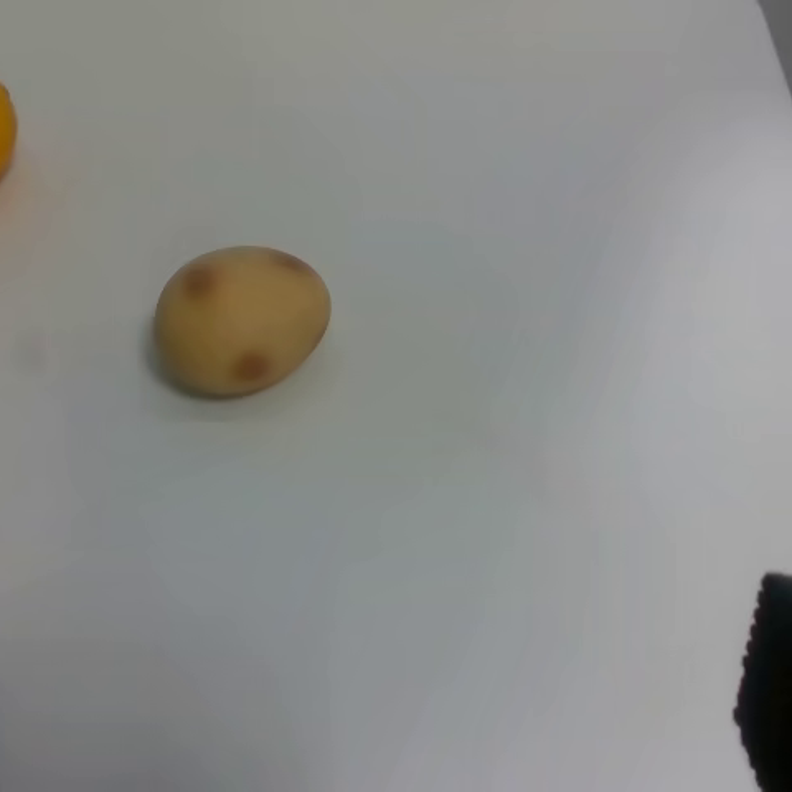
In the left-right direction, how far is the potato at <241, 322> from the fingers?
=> left: 0.038 m
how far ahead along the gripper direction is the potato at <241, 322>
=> 0.291 m
